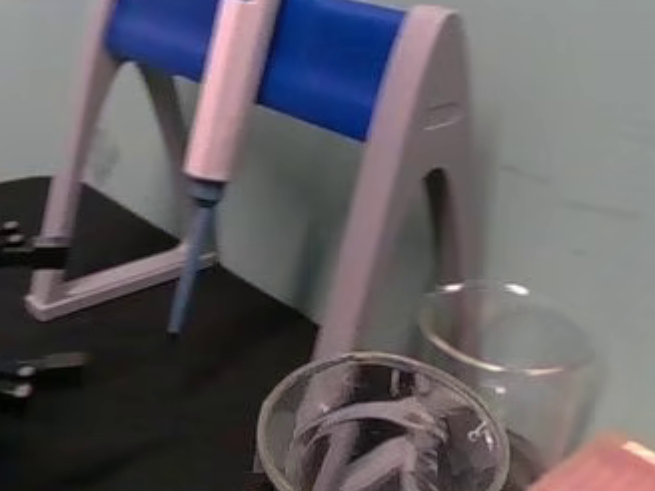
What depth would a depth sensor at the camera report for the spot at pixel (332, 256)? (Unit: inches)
23.6
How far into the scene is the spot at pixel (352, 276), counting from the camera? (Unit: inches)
15.6
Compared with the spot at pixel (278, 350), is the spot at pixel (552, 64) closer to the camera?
Yes
